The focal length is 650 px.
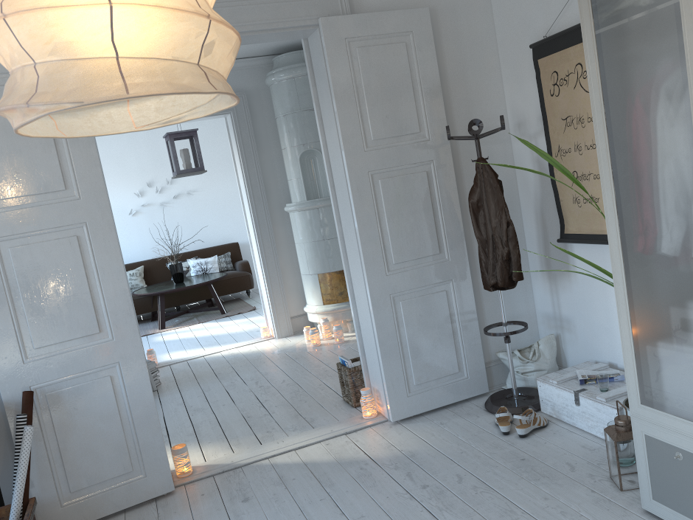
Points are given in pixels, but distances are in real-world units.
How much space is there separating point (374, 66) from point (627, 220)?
227cm

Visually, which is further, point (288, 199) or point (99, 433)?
point (288, 199)

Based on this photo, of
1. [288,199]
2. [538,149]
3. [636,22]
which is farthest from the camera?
[288,199]

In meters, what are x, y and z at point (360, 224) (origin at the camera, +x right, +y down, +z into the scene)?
(0.08, -0.20, 3.71)

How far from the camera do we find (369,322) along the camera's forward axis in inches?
153

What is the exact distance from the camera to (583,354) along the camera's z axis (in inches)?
152

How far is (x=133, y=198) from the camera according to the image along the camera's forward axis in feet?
32.9

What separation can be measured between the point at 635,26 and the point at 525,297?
214 cm

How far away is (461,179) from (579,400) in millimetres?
1479

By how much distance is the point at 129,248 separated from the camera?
33.0 feet

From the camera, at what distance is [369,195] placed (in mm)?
3719

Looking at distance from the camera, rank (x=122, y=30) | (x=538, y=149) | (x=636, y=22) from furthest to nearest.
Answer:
(x=636, y=22), (x=538, y=149), (x=122, y=30)

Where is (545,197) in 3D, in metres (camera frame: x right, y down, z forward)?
(1.19, -0.37, 3.90)

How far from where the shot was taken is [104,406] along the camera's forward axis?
328 cm

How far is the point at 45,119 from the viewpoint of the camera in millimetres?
986

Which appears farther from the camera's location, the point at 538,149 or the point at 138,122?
the point at 538,149

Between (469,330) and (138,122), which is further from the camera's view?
(469,330)

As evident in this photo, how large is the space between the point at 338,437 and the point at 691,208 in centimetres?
267

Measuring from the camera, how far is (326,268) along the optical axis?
20.7ft

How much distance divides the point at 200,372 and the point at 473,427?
3091 mm

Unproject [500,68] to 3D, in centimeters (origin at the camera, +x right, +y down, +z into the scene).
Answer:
(95, -118, 405)

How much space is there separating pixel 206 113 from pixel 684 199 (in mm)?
4013

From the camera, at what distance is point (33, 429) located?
2926 mm
